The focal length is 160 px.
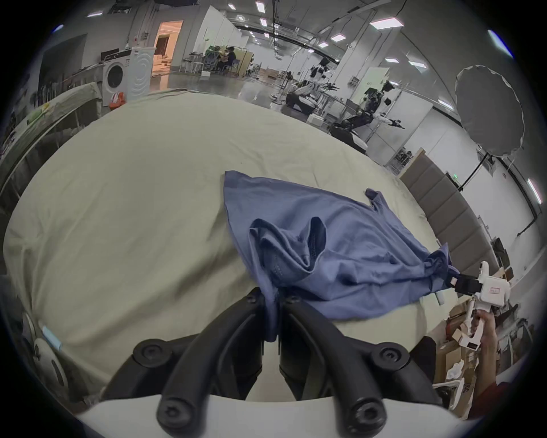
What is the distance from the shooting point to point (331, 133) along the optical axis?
2373 millimetres

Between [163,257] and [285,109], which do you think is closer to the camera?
[163,257]

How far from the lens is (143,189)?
0.735ft

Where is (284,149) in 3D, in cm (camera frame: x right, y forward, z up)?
(3.7, 49.6, 22.8)

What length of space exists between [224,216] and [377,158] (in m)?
3.438

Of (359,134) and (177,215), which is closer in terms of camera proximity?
(177,215)

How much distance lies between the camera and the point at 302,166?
0.465 meters

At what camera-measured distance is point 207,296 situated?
0.568 feet

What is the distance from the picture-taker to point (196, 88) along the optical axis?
2447 mm

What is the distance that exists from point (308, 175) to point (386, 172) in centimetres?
100.0

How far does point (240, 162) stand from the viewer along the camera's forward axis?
0.364m

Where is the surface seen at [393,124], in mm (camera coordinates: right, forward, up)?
(1926, 1837, 1532)

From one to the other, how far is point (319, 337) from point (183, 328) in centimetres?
16.0

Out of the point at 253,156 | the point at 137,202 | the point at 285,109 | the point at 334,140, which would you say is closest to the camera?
the point at 137,202

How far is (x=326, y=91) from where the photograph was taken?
109.79 inches

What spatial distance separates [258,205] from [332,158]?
0.509 meters

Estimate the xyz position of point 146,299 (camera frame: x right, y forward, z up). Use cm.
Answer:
(-15.0, 13.8, -9.5)

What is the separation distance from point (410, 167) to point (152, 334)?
1.731m

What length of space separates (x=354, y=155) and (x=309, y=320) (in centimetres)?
102.6

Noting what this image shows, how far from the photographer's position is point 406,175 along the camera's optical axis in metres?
1.086

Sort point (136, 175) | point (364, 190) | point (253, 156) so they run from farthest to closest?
point (364, 190) → point (253, 156) → point (136, 175)

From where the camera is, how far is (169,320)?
0.136m

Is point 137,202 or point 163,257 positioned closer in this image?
point 163,257
